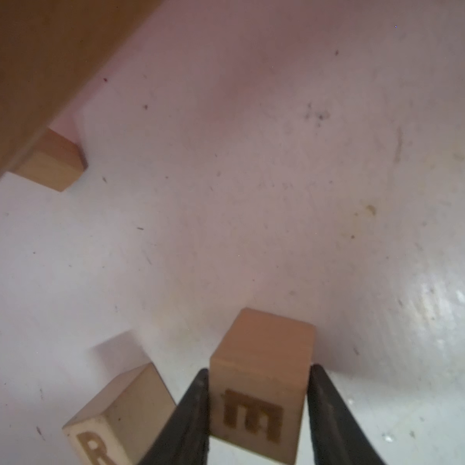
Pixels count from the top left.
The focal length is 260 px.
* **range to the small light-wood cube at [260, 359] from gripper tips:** 1.8 cm.
